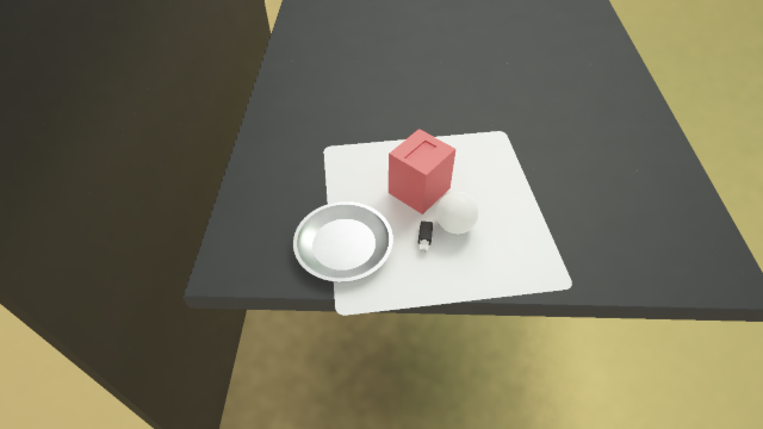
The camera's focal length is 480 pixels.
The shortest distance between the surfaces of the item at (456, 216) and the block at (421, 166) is 2 centimetres.
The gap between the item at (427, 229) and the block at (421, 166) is 2 centimetres.
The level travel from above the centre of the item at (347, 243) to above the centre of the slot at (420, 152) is 14 centimetres.
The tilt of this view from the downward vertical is 40°.
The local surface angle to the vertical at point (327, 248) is 90°.
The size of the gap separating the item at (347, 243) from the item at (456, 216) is 6 centimetres.
